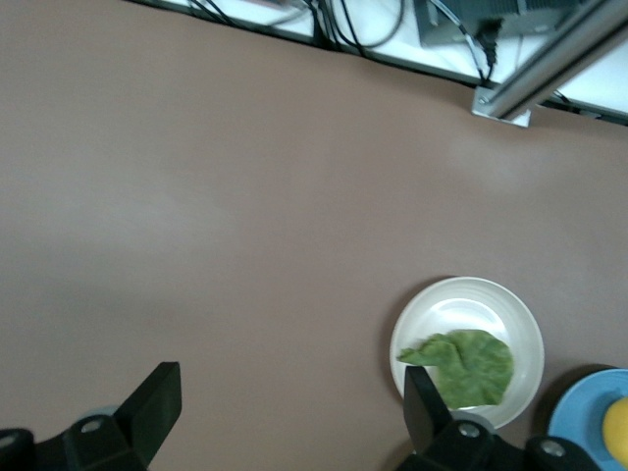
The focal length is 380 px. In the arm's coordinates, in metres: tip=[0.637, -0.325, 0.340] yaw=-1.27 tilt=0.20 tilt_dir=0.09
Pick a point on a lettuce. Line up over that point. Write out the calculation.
Lettuce: pixel (471, 365)
Going straight down, the gripper lands at: (300, 314)
Error right in the picture ≈ 0.219 m
Error up in the picture ≈ -0.070 m
Picture right, in the arm's axes = (cos(yaw), sin(yaw)) = (cos(-1.27), sin(-1.27)) = (0.296, -0.955)
Picture up, in the arm's axes = (-sin(yaw), cos(yaw)) = (0.955, 0.296)
Move = error right * picture right + error up * picture up = 0.219 * (0.296, -0.955) + (-0.070) * (0.955, 0.296) = (-0.002, -0.230) m
Target = tip + move = (0.637, -0.325) + (-0.002, -0.230) = (0.635, -0.555) m
Distance to move = sqrt((-0.002)^2 + (-0.230)^2) = 0.230 m
Already lined up (within 0.02 m)? 0.230 >= 0.02, so no
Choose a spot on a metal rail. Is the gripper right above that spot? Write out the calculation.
Metal rail: pixel (549, 59)
Going straight down, the gripper lands at: (300, 314)
Error right in the picture ≈ 0.255 m
Error up in the picture ≈ 0.257 m
Picture right, in the arm's axes = (cos(yaw), sin(yaw)) = (cos(-1.27), sin(-1.27)) = (0.296, -0.955)
Picture up, in the arm's axes = (-sin(yaw), cos(yaw)) = (0.955, 0.296)
Move = error right * picture right + error up * picture up = 0.255 * (0.296, -0.955) + 0.257 * (0.955, 0.296) = (0.321, -0.167) m
Target = tip + move = (0.637, -0.325) + (0.321, -0.167) = (0.958, -0.492) m
Distance to move = sqrt(0.321^2 + (-0.167)^2) = 0.362 m
Lined up (within 0.02 m)? 0.362 >= 0.02, so no
